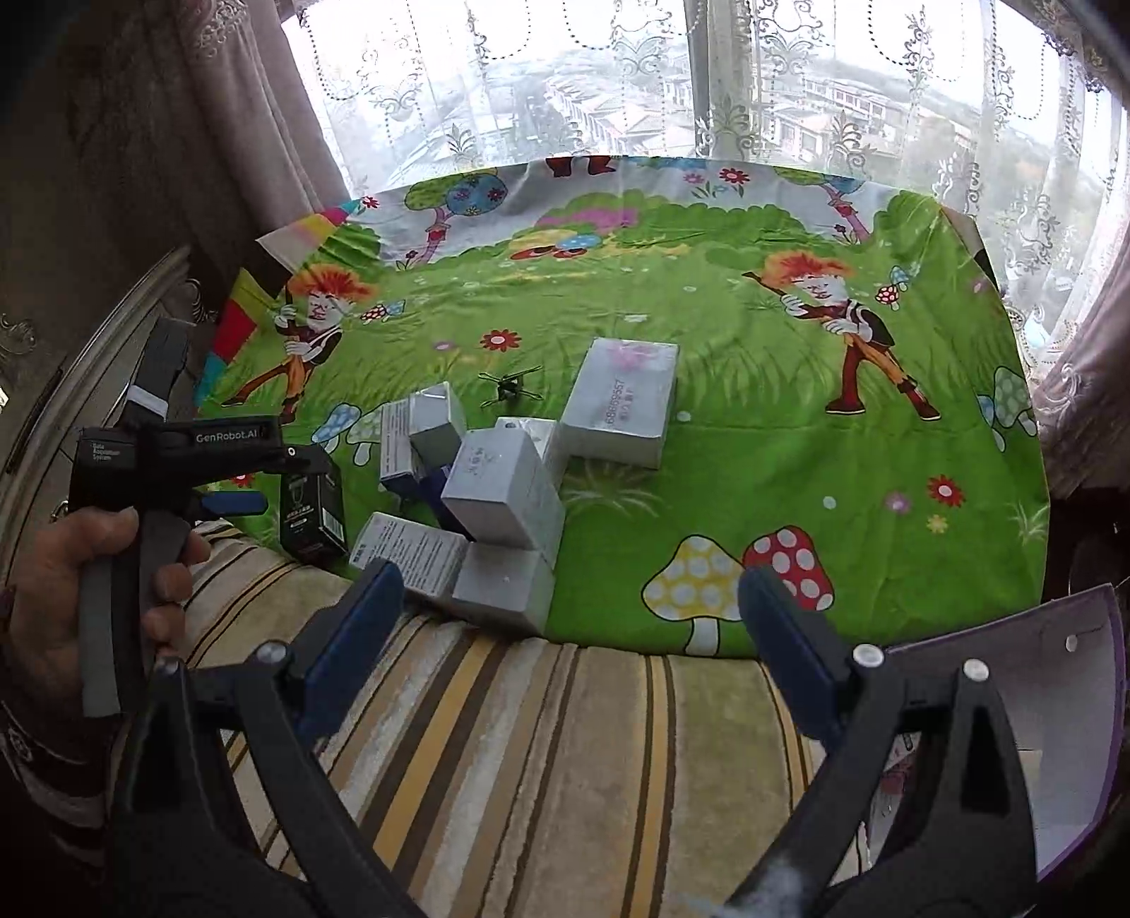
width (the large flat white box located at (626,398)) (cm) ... 6.6
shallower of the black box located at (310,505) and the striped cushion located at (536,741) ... striped cushion
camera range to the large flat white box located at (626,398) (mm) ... 279
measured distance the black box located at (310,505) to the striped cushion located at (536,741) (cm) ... 21.5
